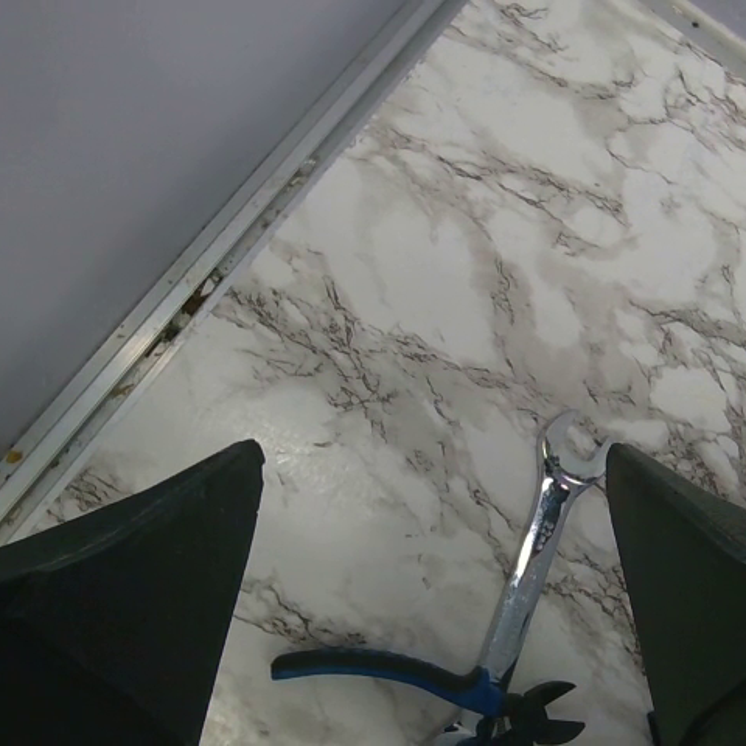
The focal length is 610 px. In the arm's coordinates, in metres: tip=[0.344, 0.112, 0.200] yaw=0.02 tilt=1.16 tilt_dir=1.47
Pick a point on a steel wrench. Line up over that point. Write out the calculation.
Steel wrench: pixel (536, 544)
Spot straight below the gripper: (357, 506)
Gap right in the picture ~ 0.100 m
Gap up in the picture ~ -0.019 m
Picture right, in the arm's axes = (cos(yaw), sin(yaw)) = (cos(0.02), sin(0.02)) = (1.000, 0.020)
Picture up, in the arm's axes = (-sin(yaw), cos(yaw)) = (-0.020, 1.000)
Move = gap right * picture right + gap up * picture up = 0.100 * (1.000, 0.020) + (-0.019) * (-0.020, 1.000) = (0.100, -0.017) m
New position = tip + move = (0.344, 0.112) + (0.100, -0.017) = (0.444, 0.095) m
Length of the move = sqrt(0.100**2 + (-0.017)**2) = 0.101 m
Lined up already (within 0.02 m)? 0.101 >= 0.02, so no
